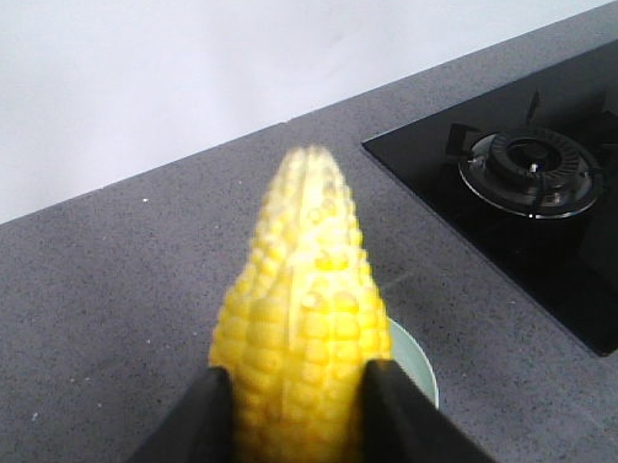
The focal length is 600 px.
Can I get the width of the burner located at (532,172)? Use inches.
I'd say 6.8 inches.

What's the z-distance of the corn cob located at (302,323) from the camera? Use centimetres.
I'd say 11.3 centimetres.

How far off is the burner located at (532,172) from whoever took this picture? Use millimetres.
737 millimetres.

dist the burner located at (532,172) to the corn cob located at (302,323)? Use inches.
Looks like 27.4 inches.

